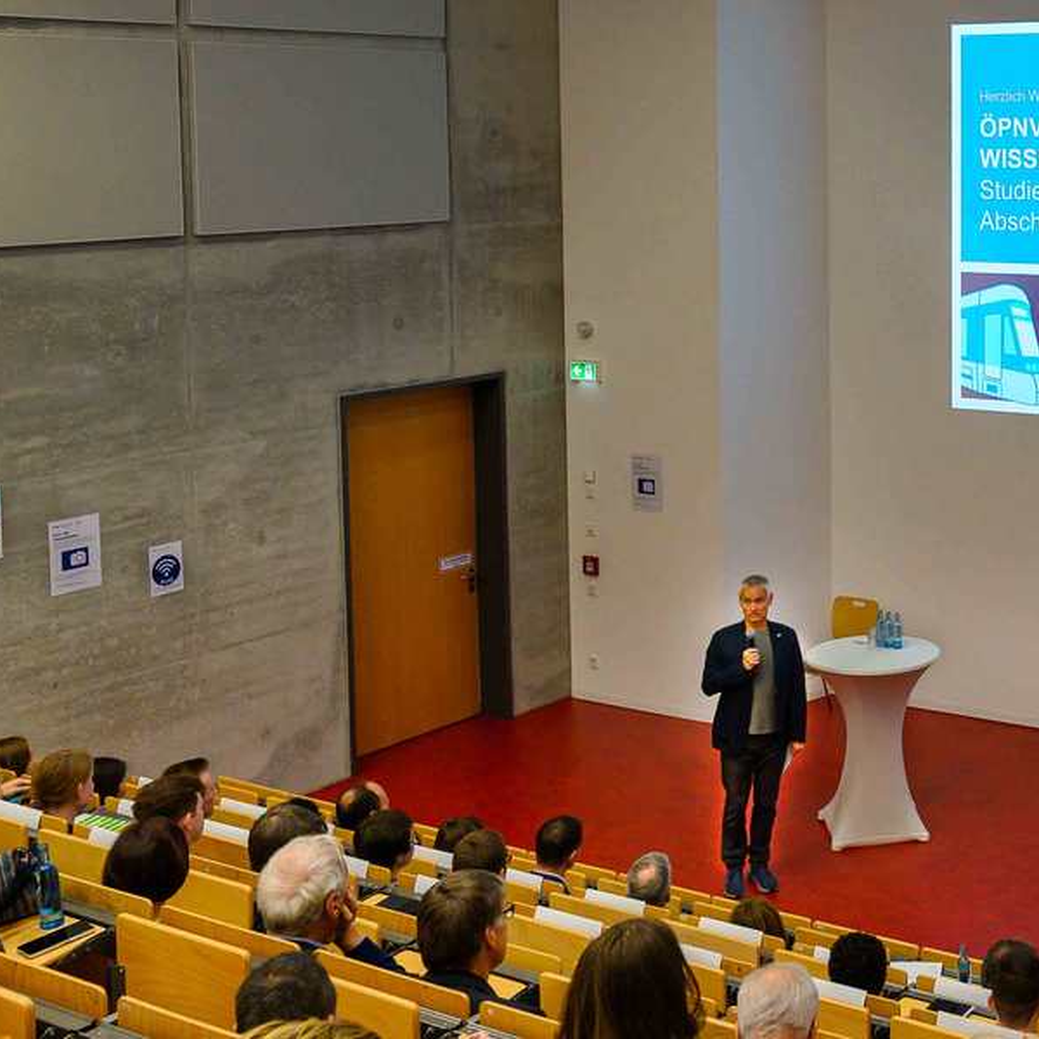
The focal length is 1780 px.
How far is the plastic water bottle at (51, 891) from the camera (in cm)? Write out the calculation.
Opposite edges: (42, 843), (53, 929)
Real span ≈ 24.3 cm
Span in pixels = √((53 - 42)² + (929 - 843)²) = 87 px
Depth = focal length · real span / span in pixels = 1780 · 24.3 / 87 = 497.2 cm
